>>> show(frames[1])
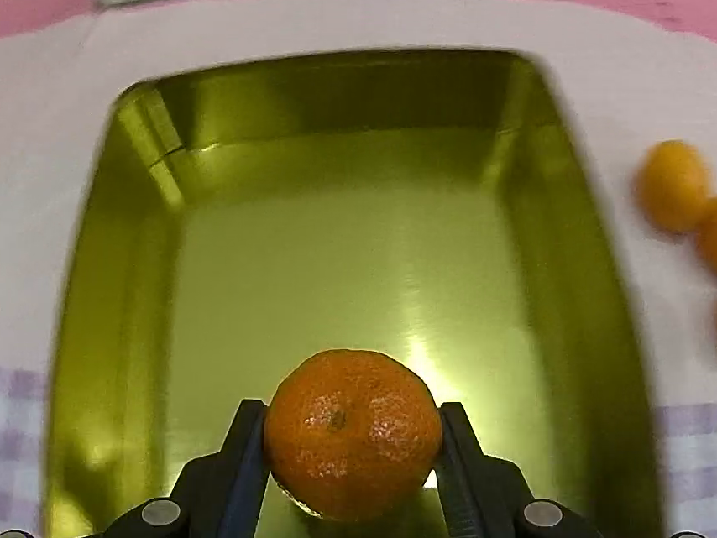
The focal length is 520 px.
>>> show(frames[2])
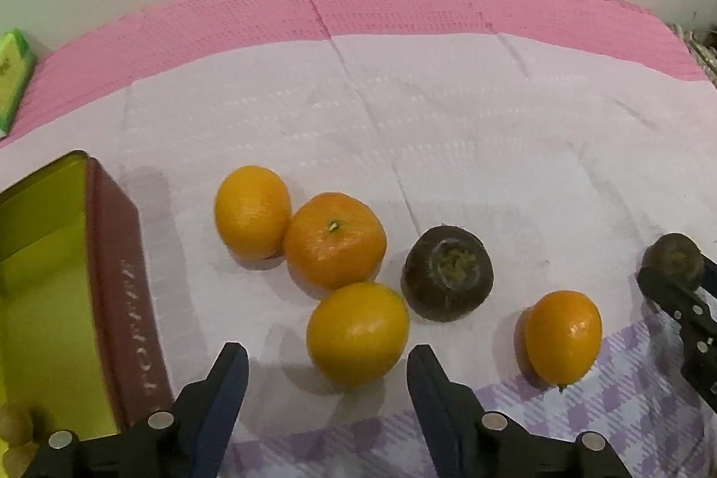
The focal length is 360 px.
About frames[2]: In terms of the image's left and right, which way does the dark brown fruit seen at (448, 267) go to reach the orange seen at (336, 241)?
left

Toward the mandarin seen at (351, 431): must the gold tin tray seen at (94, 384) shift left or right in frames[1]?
right

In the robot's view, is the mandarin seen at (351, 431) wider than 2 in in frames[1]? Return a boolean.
false

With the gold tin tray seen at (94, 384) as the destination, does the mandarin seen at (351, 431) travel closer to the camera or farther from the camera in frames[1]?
farther

